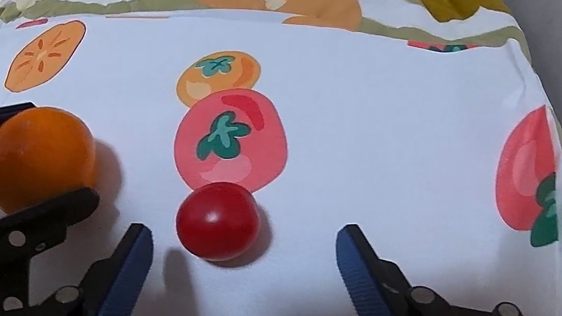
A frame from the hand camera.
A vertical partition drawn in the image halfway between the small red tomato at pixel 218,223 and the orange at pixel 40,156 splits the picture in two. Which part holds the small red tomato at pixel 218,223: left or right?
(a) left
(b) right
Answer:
b
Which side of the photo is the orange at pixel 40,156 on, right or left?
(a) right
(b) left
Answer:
b
